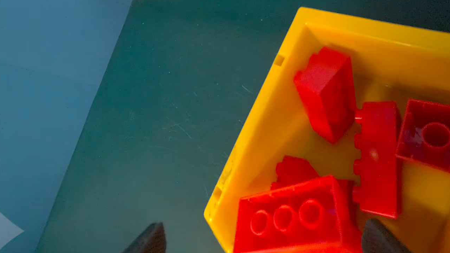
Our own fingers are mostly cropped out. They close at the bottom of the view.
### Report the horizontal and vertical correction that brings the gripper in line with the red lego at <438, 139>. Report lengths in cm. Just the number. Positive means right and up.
10.2, 1.3

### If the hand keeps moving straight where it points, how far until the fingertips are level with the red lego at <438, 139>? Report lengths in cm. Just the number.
4.4

